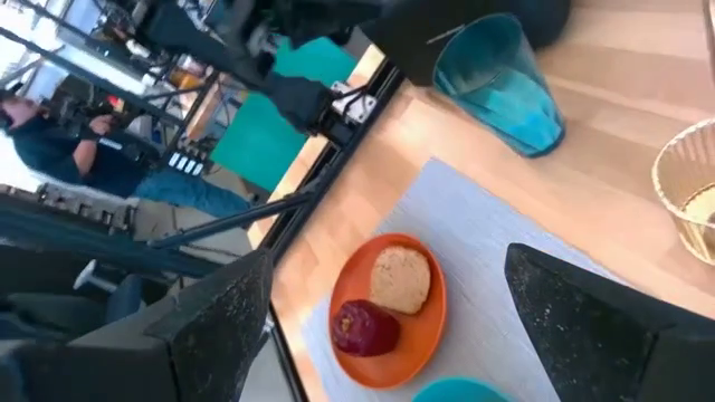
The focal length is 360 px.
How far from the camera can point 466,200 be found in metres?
0.482

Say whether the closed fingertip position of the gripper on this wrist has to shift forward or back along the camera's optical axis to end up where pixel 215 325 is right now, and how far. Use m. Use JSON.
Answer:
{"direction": "back", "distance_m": 0.038}

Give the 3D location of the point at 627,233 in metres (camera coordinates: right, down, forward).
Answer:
(0.254, 0.031, 0.337)

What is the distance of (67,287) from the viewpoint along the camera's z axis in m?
2.964

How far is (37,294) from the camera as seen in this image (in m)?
2.721

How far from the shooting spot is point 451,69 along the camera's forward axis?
37.9cm

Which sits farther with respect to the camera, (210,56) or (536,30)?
(210,56)

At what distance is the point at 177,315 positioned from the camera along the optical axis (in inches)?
2.58

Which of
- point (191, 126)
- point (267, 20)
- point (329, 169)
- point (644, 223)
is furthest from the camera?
point (191, 126)

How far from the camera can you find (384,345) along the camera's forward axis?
441 millimetres

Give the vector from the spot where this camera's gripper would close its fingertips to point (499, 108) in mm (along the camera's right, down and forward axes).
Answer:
(131, -109, 246)

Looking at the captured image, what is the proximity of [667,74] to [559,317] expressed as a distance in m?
0.416

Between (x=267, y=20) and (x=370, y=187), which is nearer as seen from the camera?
(x=267, y=20)

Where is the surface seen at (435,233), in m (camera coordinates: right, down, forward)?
(0.109, 0.045, 0.498)

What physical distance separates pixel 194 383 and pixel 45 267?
152.00 inches

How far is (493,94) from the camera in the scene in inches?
13.32

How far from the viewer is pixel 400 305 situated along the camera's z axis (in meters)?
0.474

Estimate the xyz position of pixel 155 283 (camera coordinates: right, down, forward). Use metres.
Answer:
(-1.900, 0.781, 3.455)

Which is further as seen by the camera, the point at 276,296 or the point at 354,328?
the point at 276,296

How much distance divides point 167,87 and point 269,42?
225.8 centimetres

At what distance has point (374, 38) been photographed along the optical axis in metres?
0.533

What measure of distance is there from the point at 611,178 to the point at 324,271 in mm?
447

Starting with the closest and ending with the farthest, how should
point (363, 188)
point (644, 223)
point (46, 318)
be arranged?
point (644, 223), point (363, 188), point (46, 318)

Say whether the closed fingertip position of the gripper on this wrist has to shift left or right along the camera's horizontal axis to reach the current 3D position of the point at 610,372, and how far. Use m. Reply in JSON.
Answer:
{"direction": "right", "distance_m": 0.039}

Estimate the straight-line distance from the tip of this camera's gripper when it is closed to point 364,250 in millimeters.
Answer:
444

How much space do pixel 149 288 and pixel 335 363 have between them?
3.368 metres

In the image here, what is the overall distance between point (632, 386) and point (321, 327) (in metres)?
0.572
